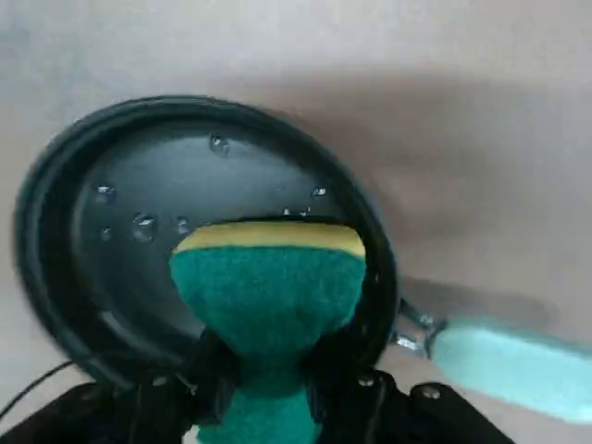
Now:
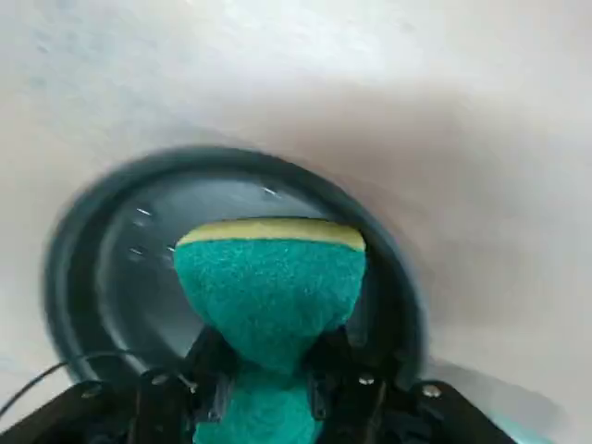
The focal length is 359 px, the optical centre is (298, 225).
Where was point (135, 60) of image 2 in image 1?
[56, 36]
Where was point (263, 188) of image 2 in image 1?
[208, 140]
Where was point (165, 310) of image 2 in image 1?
[147, 284]
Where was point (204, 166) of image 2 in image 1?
[144, 126]
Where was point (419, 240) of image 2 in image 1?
[372, 160]
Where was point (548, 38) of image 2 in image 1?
out of view
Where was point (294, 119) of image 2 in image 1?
[222, 63]
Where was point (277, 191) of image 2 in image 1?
[222, 141]
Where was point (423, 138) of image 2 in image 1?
[351, 53]
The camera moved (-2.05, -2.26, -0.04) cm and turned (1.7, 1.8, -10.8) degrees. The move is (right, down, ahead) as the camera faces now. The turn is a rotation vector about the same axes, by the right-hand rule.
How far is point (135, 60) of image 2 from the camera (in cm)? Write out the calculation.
Same point in image 1: (56, 36)
Lens distortion: small
Without the rotation = (56, 36) rotated by (-1.7, -1.8, 10.8) degrees = (83, 3)
Parallax in y = 3 − 60 = -57 px
Pixels from centre = 3 − 225 = -222 px
Depth = (focal length × move down − pixels from centre × move ahead) / parallax = (359 × (-2.26) − (-222) × (-0.04)) / (-57) = (-811.34 − 8.88) / (-57) = -820.22 / (-57) = 14.4 cm
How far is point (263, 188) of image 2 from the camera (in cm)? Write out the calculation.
Same point in image 1: (208, 140)
Lens distortion: small
Without the rotation = (208, 140) rotated by (-1.7, -1.8, 10.8) degrees = (213, 134)
Parallax in y = 134 − 188 = -54 px
Pixels from centre = 134 − 225 = -91 px
Depth = (focal length × move down − pixels from centre × move ahead) / parallax = (359 × (-2.26) − (-91) × (-0.04)) / (-54) = (-811.34 − 3.64) / (-54) = -814.98 / (-54) = 15.1 cm
